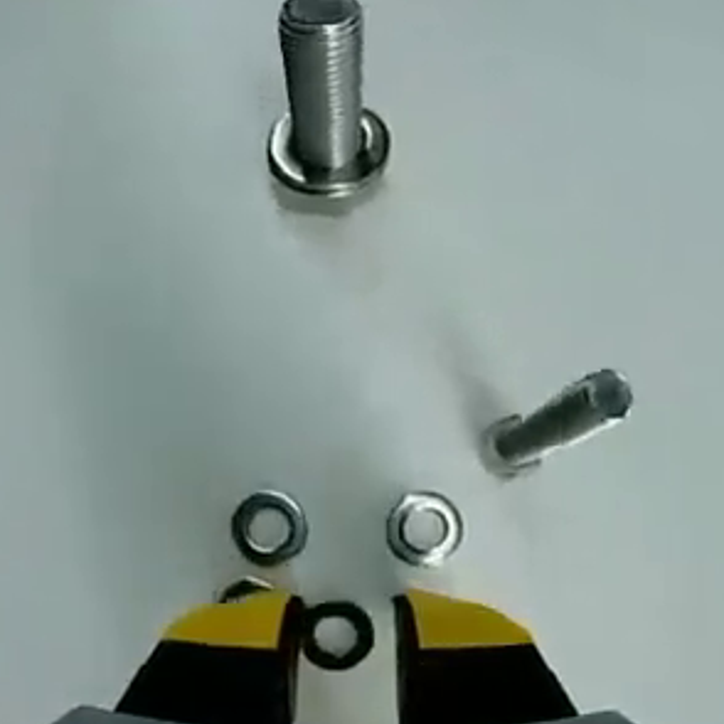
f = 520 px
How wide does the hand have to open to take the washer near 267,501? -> Approximately 19 mm.
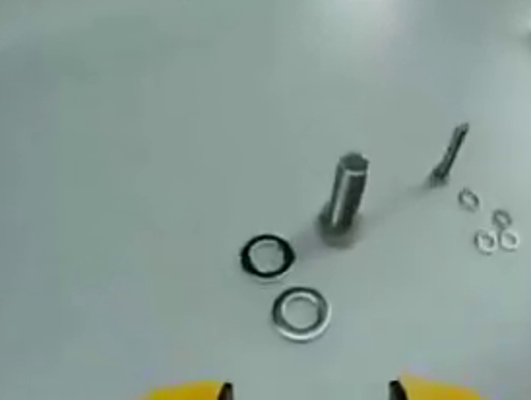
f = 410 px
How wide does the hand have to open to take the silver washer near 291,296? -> Approximately 37 mm.
